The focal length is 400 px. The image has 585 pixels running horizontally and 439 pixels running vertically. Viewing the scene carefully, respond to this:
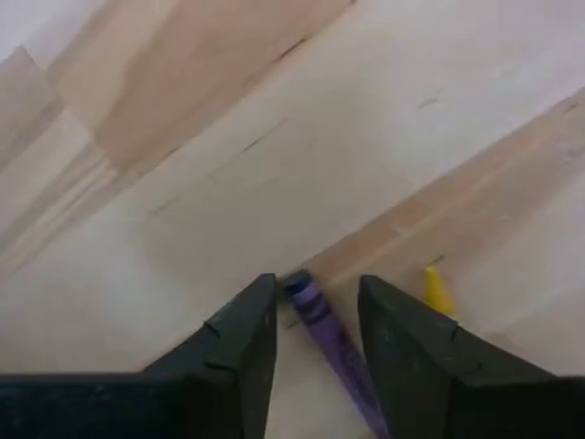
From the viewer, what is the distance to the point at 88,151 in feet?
0.331

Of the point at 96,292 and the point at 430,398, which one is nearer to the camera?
the point at 430,398

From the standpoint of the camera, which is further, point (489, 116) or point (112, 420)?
point (489, 116)

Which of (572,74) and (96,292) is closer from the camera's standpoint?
(572,74)

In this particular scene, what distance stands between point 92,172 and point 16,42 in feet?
0.117

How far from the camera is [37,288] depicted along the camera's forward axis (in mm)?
113

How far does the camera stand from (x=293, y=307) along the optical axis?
10.8 centimetres

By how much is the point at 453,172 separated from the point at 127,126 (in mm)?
82

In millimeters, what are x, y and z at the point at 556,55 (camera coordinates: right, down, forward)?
(59, -37, 89)

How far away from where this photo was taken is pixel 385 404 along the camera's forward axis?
0.086 metres

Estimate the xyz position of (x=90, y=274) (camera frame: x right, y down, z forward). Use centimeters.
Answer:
(-5.7, 1.6, 11.0)

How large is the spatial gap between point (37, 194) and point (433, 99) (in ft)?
0.345

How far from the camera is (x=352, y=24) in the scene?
90 mm

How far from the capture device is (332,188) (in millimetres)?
99

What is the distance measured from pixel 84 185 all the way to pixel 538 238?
11.8 centimetres

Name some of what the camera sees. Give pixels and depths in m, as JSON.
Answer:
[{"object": "purple crayon", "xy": [324, 329], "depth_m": 0.106}]

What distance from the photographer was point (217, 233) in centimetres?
10.5

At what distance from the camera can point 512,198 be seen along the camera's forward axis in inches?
3.83
